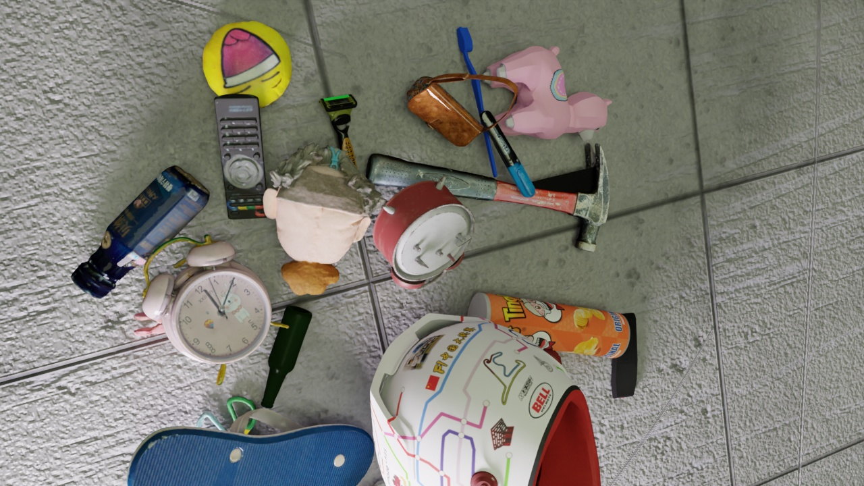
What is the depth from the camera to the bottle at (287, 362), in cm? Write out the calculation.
Edge pixels: (300, 307), (265, 408)
True size across the line of sight ≈ 12.6 cm
Size in the image = √((300 − 265)² + (408 − 307)²) = 107 px
Focal length ≈ 620 px
Depth = focal length × true size / size in the image = 620 × 12.6 / 107 = 73.0 cm
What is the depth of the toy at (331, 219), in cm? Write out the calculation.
Edge pixels: (283, 278), (378, 191)
True size across the line of sight ≈ 14.6 cm
Size in the image = √((378 − 283)² + (278 − 191)²) = 129 px
Depth = focal length × true size / size in the image = 620 × 14.6 / 129 = 70.2 cm
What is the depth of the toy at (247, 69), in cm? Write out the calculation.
Edge pixels: (202, 63), (292, 64)
True size across the line of sight ≈ 9.7 cm
Size in the image = √((292 − 202)² + (64 − 63)²) = 90 px
Depth = focal length × true size / size in the image = 620 × 9.7 / 90 = 66.8 cm
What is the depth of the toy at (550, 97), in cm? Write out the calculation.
Edge pixels: (484, 72), (606, 123)
True size across the line of sight ≈ 16.4 cm
Size in the image = √((606 − 484)² + (123 − 72)²) = 132 px
Depth = focal length × true size / size in the image = 620 × 16.4 / 132 = 77.0 cm
